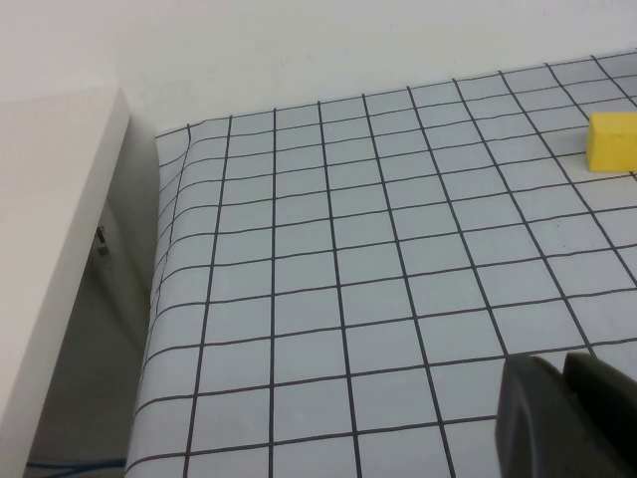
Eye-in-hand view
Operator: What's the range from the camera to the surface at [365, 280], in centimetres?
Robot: 49 cm
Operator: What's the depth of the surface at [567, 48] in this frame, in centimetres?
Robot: 73 cm
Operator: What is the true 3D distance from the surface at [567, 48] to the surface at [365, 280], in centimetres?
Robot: 44 cm
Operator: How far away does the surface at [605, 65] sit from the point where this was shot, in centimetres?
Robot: 73 cm
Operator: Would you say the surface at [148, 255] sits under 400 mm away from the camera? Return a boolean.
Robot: False
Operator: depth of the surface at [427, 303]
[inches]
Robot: 18 in
